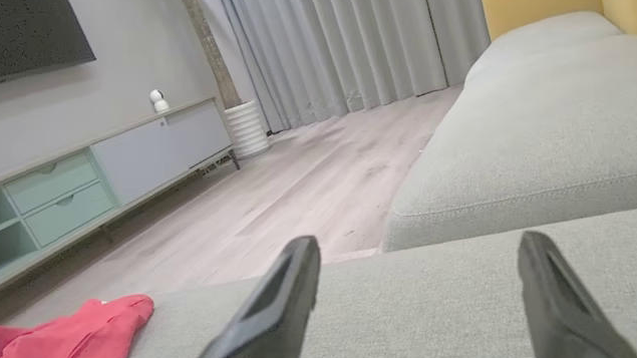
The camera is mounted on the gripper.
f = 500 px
Which one is closer to the lens, the point at (340,83) or the point at (65,80), in this image?
Answer: the point at (65,80)
The point at (295,163) — depth?
Answer: around 3.00 metres
how far away is the point at (289,4) from the camera in this shot
Answer: around 4.04 metres
